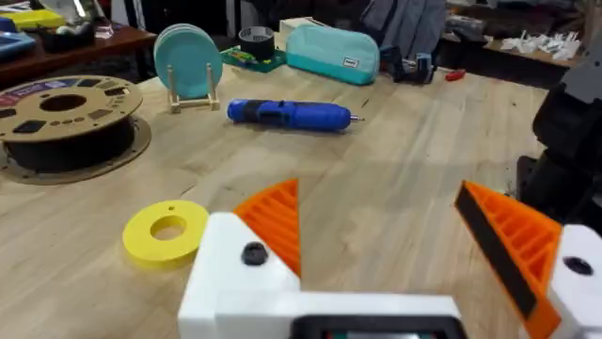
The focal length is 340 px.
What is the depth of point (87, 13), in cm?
130.9
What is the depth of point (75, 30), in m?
1.126
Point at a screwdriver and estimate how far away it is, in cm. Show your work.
Location: (290, 114)
Opposite edges: (226, 110), (352, 119)
Span in the image = √((352 − 226)² + (119 − 110)²) = 126 px
Actual span ≈ 20.8 cm
Depth = focal length × actual span / span in the image = 340 × 20.8 / 126 = 56.1 cm
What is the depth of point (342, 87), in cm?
75.0
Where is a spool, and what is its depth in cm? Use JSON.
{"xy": [64, 119], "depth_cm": 43.0}
